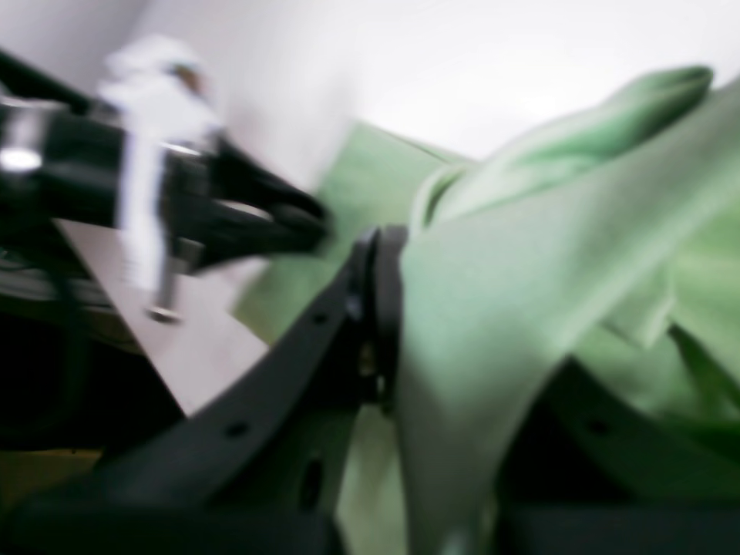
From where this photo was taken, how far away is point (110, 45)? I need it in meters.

approximately 0.672 meters

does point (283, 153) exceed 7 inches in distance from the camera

yes

